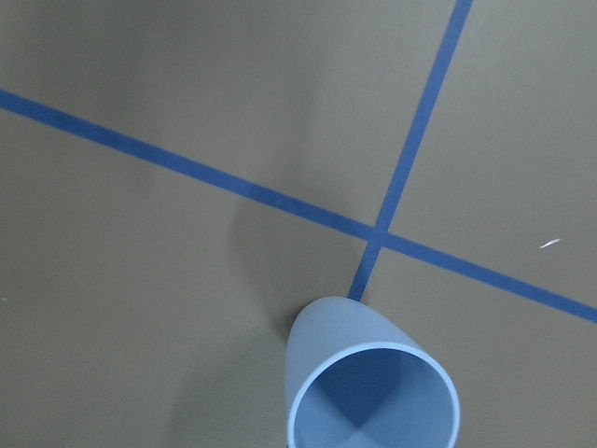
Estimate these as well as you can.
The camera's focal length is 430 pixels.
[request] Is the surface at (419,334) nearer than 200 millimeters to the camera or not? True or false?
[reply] false
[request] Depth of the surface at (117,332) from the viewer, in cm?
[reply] roughly 27.1 centimeters
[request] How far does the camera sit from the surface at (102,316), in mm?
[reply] roughly 268 millimeters
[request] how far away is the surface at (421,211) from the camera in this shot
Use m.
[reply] roughly 0.284 meters
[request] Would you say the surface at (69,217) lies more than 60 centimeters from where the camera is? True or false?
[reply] false
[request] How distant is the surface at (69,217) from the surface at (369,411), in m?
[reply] roughly 0.211 meters
